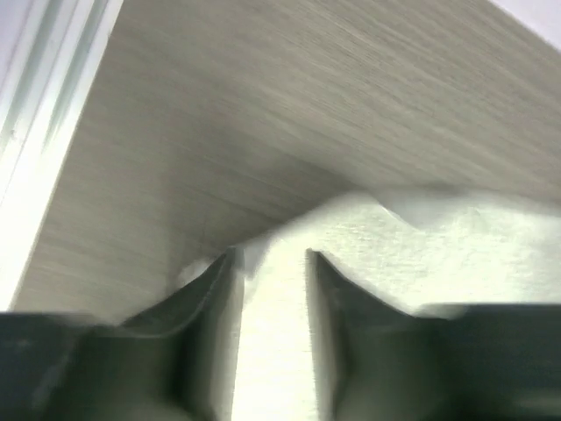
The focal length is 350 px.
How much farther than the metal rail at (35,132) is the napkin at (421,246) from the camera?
80 mm
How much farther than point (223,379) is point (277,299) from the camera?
219 mm
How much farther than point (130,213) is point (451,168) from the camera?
51 mm
